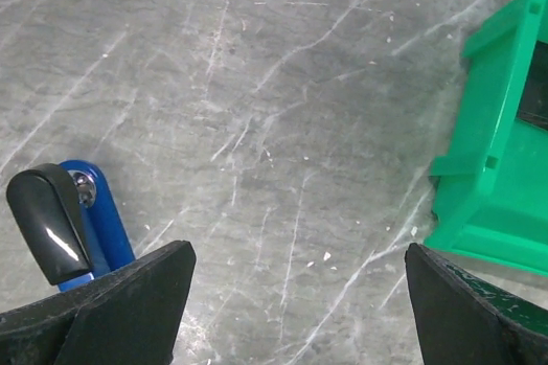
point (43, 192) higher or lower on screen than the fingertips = higher
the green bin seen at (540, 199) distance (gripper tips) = 24.0 centimetres
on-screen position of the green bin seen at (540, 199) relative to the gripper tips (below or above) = above
